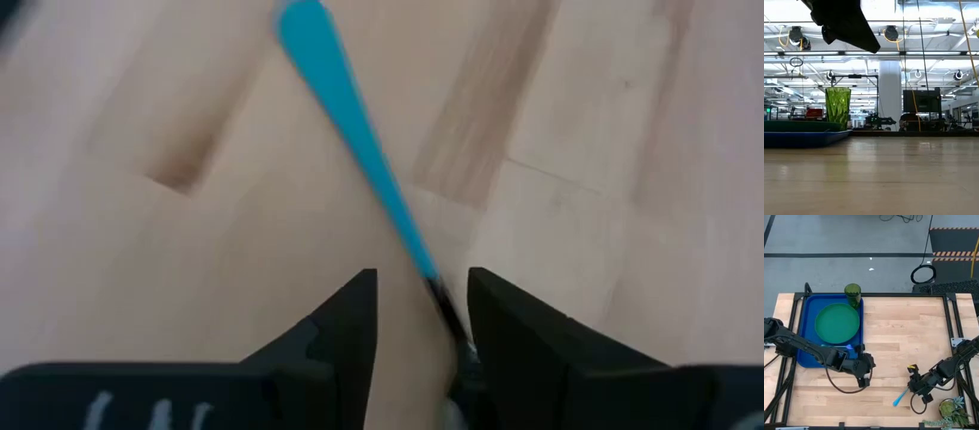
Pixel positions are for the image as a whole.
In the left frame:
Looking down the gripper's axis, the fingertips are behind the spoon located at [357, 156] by 1.2 inches.
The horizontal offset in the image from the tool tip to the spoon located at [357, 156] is 0.8 inches to the left.
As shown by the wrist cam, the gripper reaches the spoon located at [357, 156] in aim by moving up.
